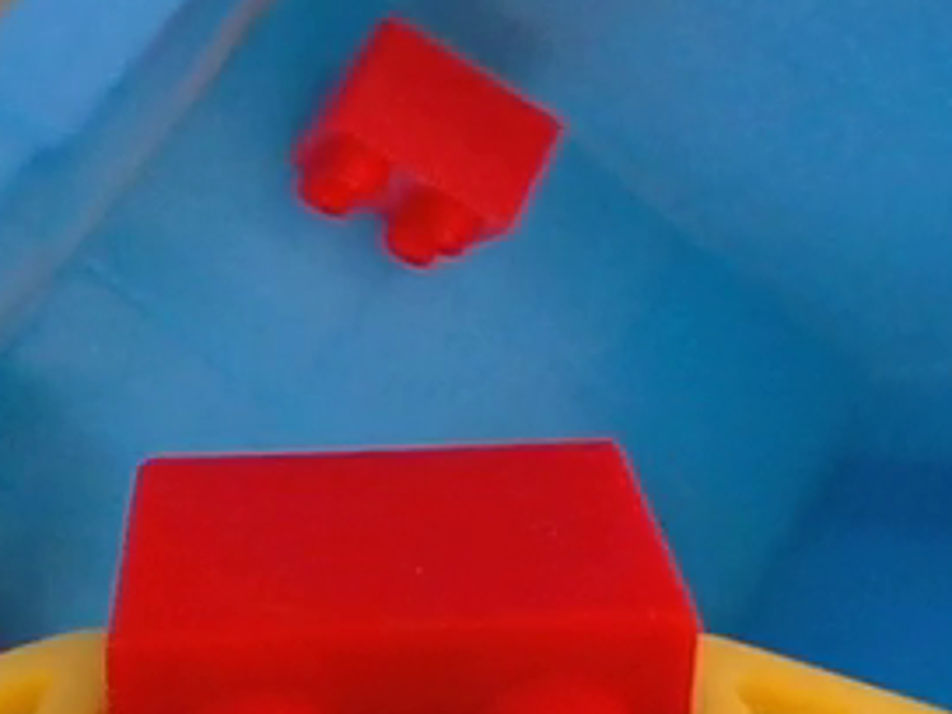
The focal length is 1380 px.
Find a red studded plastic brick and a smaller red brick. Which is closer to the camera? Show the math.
Red studded plastic brick: at (397, 554), depth ≈ 7.9 cm
Smaller red brick: at (425, 145), depth ≈ 20.0 cm
Compare the depths: 7.9 < 20.0
Answer: red studded plastic brick
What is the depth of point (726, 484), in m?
0.236
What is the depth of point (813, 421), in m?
0.241
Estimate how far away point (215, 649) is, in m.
0.073
